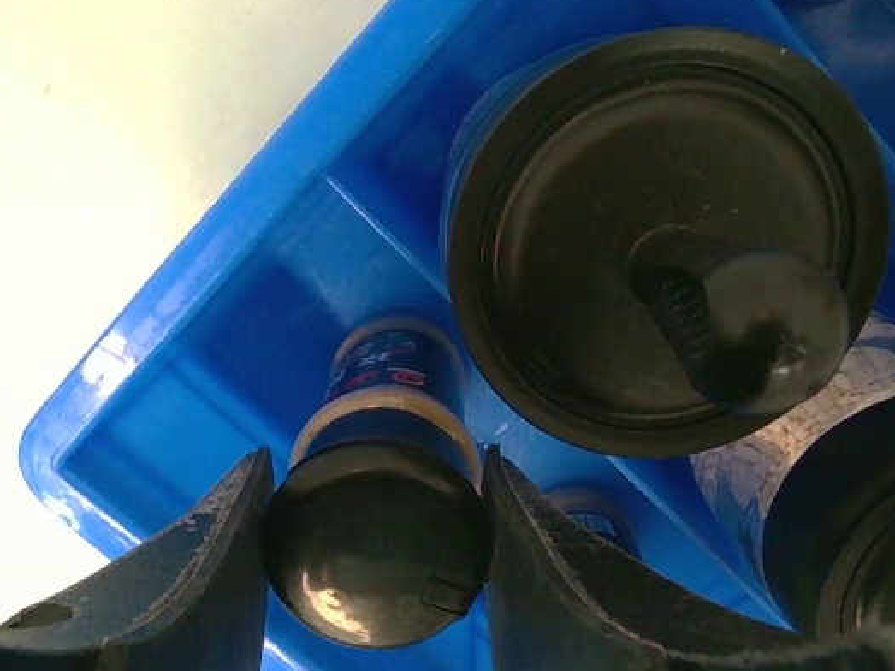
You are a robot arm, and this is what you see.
The Euclidean distance from the gripper fingertips to the tiny dark jar at pixel 379,558 is 3 cm.
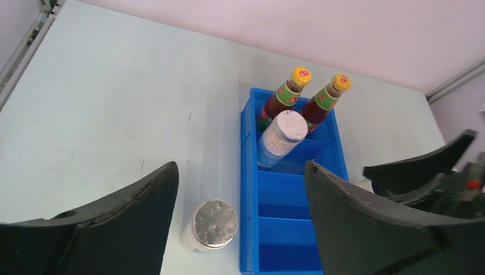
The Euclidean distance from the gripper fingertips to the grey-lidded jar at pixel 211,226 is 18 cm.
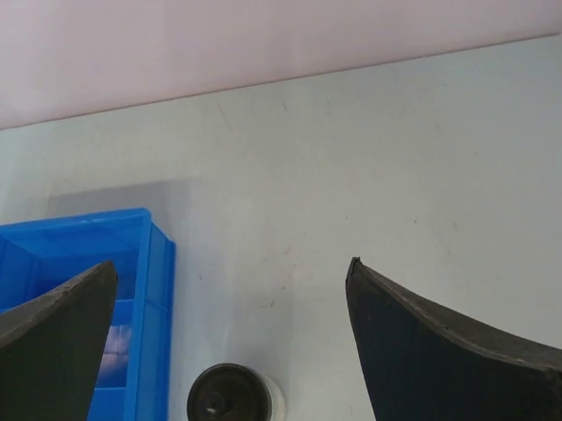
The Euclidean distance from the gripper fingertips to the black-lidded jar is 19 cm.
